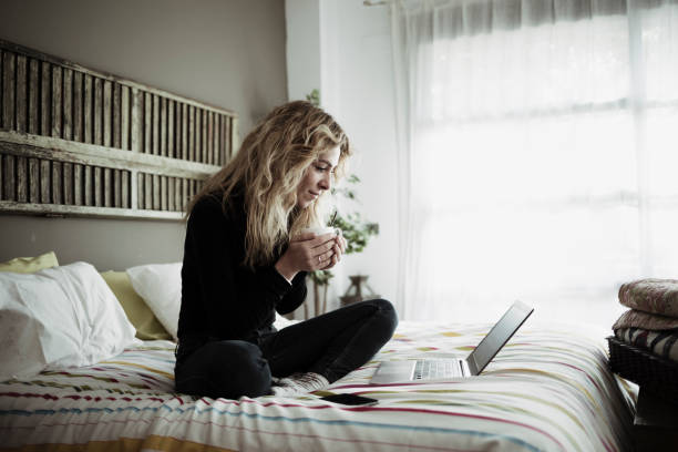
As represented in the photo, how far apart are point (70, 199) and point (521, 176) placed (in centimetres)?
270

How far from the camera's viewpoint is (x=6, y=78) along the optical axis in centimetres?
198

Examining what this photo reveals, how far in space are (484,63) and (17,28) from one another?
9.07 ft

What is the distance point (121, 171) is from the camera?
2441mm

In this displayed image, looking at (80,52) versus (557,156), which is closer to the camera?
(80,52)

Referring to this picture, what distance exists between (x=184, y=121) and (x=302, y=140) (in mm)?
1458

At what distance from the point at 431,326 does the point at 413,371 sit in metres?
0.82

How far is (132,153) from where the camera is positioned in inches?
97.6

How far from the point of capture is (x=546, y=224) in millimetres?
3551

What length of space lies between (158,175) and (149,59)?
58cm

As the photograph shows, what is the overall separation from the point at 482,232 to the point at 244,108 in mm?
1770

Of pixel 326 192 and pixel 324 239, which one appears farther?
pixel 326 192

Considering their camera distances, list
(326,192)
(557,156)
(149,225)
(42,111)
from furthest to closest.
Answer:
(557,156), (149,225), (42,111), (326,192)

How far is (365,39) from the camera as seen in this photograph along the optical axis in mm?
4176

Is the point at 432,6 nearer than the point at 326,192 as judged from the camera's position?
No

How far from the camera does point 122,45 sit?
2.55m

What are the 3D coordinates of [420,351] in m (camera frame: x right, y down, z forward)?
(0.25, 0.38, 1.66)

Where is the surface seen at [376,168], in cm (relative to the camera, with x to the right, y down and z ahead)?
(28, -43, 415)

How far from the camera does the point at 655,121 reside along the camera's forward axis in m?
3.35

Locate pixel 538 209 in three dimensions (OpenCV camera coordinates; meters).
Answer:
(1.31, -0.11, 3.58)

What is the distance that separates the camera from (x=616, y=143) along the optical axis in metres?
3.42

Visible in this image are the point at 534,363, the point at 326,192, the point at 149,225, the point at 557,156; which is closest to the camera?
the point at 534,363

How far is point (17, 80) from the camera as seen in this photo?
6.64 feet
